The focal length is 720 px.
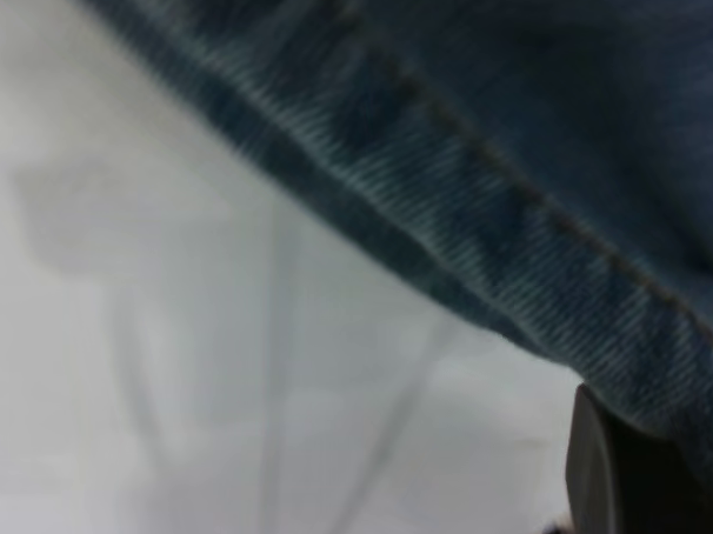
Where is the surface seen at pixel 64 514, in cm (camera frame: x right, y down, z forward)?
(-7.3, 6.2, 18.3)

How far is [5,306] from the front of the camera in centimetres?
13.8

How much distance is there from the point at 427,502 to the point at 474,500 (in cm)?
1.5

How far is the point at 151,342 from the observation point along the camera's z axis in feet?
0.49

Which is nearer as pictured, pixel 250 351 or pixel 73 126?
pixel 73 126

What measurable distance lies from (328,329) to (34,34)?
0.261 feet

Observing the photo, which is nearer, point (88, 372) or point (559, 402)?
point (88, 372)

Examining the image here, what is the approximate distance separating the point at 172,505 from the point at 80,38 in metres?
0.12

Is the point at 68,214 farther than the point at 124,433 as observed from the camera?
No

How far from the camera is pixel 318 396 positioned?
17.1 centimetres

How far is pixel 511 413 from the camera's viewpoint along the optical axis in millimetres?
187

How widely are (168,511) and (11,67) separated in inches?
4.88

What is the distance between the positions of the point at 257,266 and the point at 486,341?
59mm

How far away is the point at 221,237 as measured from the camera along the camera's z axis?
136 mm

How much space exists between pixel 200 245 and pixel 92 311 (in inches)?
1.04

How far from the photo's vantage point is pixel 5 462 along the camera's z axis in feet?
0.55

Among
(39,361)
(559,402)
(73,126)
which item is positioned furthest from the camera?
(559,402)

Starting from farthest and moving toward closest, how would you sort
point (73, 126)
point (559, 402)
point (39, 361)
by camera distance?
point (559, 402) > point (39, 361) > point (73, 126)

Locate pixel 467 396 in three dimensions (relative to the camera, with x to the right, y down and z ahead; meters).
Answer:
(0.028, 0.033, 0.180)

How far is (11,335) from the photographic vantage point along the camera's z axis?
0.14 metres

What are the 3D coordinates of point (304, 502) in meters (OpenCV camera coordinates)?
(-0.014, 0.065, 0.199)

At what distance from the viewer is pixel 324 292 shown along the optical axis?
0.15 m

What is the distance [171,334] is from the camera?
150 millimetres
